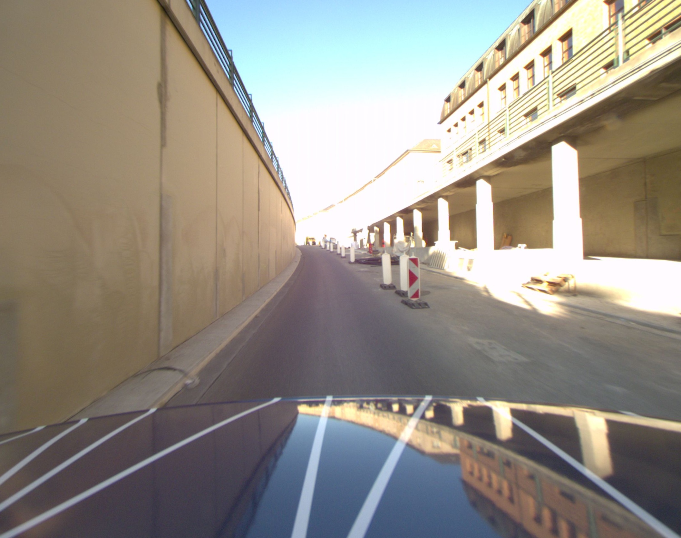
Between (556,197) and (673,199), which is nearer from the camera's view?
(556,197)

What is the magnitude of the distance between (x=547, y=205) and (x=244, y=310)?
51.5 ft

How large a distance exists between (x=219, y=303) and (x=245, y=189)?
3516mm

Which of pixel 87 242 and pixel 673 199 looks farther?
pixel 673 199

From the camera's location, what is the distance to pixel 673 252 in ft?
32.7

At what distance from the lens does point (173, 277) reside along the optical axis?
4201mm

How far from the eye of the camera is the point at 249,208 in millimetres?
8387

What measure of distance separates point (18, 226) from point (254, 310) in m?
5.55

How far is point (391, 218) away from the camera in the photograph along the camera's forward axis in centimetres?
2646

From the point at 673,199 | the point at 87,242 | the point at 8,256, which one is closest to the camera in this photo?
the point at 8,256

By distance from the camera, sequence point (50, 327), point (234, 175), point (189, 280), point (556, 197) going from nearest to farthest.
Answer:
1. point (50, 327)
2. point (189, 280)
3. point (234, 175)
4. point (556, 197)

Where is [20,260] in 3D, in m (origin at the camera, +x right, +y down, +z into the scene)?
(-2.37, -0.06, 2.07)

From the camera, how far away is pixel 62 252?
2406 millimetres

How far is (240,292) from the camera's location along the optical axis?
7.66 metres

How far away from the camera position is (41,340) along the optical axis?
7.46 feet

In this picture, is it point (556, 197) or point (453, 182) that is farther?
point (453, 182)

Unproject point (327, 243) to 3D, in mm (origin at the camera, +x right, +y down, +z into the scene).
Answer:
(-2463, -4415, 49925)

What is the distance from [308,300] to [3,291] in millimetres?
7312

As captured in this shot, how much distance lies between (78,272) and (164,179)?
1820 mm

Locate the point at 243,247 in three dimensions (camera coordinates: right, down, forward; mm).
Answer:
(-2672, -600, 7883)

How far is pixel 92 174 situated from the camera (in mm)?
2678

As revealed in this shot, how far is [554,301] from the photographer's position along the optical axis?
790cm

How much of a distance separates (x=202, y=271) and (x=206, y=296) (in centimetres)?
52
